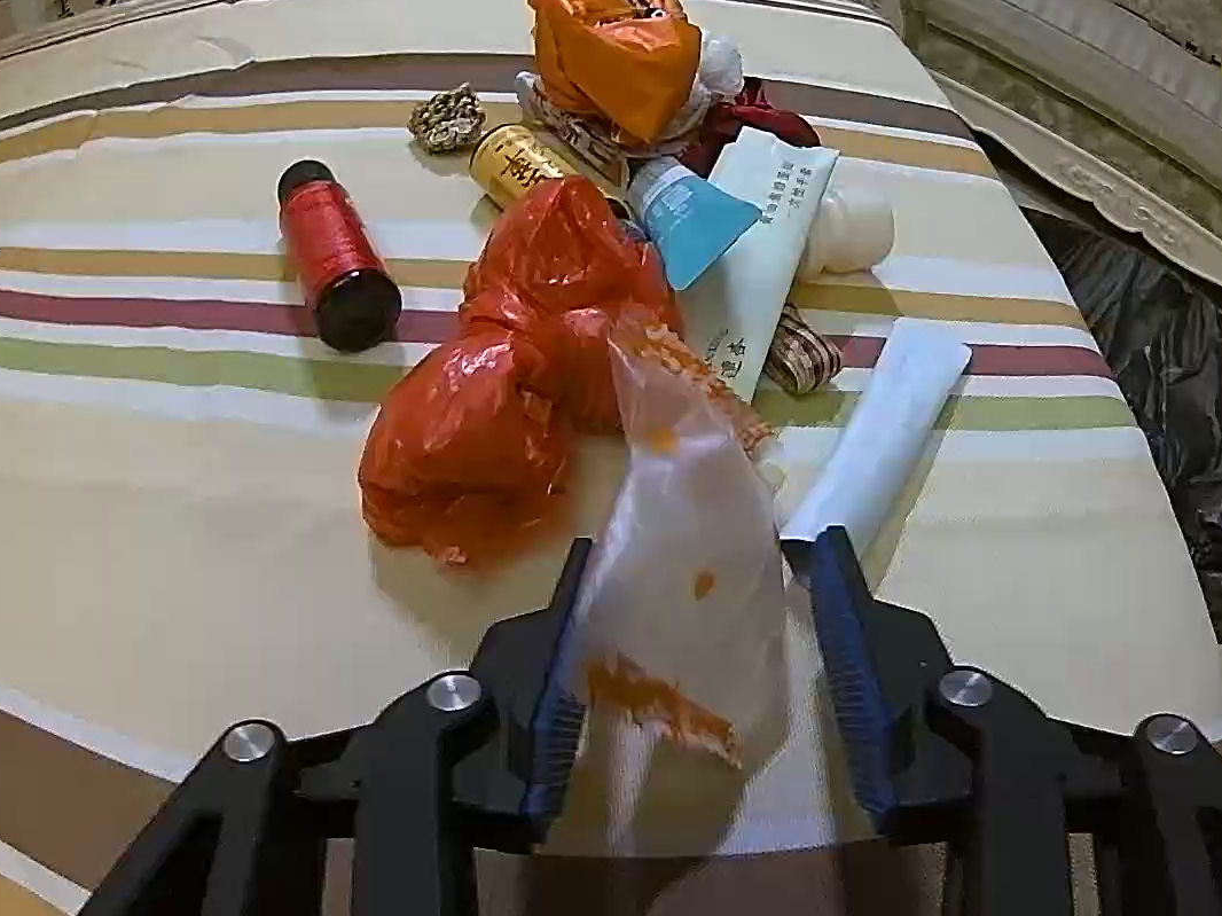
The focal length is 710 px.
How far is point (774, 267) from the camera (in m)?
0.170
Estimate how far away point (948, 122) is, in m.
0.300
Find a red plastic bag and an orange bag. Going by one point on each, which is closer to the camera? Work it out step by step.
Red plastic bag: pixel (465, 460), depth ≈ 11.9 cm
Orange bag: pixel (618, 45), depth ≈ 18.5 cm
Compare the depths: 11.9 < 18.5
Answer: red plastic bag
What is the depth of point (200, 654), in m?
0.105
